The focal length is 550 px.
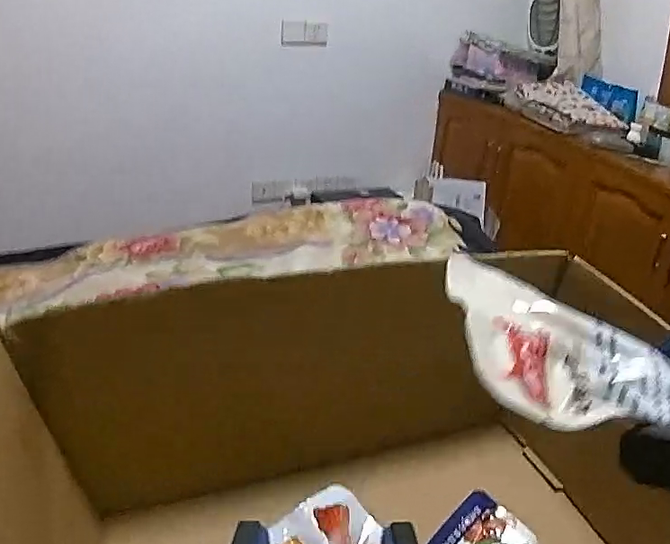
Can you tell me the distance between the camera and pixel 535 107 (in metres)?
1.682

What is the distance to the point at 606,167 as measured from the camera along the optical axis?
143.8cm

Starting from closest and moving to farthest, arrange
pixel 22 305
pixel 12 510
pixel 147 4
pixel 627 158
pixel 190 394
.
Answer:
pixel 12 510 → pixel 190 394 → pixel 22 305 → pixel 627 158 → pixel 147 4

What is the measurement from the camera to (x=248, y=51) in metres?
1.771

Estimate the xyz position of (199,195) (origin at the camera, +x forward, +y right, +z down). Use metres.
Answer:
(1.939, -0.479, -0.286)

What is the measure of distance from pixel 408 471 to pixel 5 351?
22.4 centimetres

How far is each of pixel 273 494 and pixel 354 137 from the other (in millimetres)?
1924

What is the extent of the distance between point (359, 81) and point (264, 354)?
1899 millimetres

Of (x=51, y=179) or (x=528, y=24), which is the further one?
(x=528, y=24)

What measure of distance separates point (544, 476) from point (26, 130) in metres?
1.784

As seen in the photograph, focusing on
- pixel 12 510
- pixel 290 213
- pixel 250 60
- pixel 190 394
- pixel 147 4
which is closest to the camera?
pixel 12 510

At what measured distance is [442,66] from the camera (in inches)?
81.80

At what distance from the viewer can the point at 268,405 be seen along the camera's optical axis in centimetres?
26.3

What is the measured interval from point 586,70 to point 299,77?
1024 mm

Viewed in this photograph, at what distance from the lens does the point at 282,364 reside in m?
0.257

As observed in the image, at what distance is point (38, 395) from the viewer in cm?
21.0

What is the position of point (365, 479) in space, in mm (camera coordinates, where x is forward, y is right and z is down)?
(294, 18, 116)

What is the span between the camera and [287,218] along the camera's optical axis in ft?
4.074

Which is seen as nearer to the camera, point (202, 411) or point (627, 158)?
point (202, 411)

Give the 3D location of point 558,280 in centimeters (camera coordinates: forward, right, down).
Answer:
(30.6, 13.0, 0.1)

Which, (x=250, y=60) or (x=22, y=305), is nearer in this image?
(x=22, y=305)

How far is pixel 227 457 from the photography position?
26.7 centimetres

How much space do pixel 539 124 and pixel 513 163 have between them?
0.593 ft
